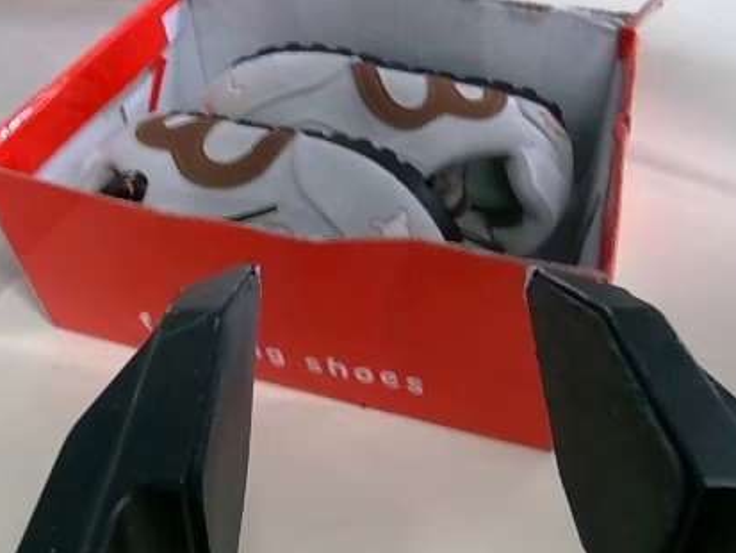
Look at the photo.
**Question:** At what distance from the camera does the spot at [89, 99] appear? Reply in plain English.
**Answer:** Looks like 25.4 centimeters.

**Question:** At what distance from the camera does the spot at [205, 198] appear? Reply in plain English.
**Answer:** Looks like 22.0 centimeters.

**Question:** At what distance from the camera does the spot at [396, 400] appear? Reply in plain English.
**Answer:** Looks like 22.3 centimeters.

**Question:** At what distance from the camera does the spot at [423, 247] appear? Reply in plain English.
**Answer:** Looks like 17.0 centimeters.

